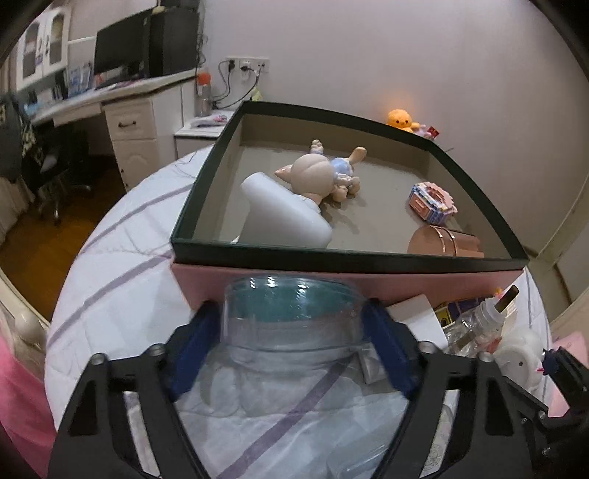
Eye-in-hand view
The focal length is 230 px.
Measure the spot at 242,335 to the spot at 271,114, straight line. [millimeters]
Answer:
254 mm
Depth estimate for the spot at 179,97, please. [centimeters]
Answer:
82.9 cm
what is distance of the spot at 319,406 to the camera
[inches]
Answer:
3.7 in
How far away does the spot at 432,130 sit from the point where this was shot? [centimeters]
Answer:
104.1 cm
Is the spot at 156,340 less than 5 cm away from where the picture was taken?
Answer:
no
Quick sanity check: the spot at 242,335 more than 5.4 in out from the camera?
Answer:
no
